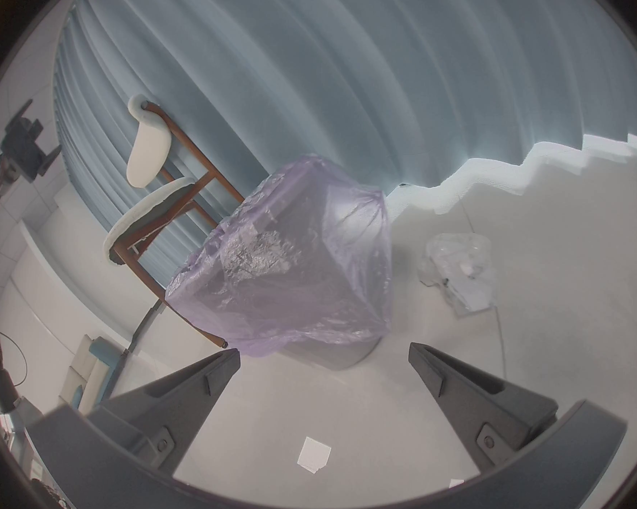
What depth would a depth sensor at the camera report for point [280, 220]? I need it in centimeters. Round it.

11

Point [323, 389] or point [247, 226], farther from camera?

point [323, 389]

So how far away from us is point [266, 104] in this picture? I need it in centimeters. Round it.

42

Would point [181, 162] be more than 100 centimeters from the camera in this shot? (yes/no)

No.

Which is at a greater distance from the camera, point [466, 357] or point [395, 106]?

point [395, 106]

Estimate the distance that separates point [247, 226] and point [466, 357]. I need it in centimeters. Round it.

25

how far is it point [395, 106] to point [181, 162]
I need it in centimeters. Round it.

80

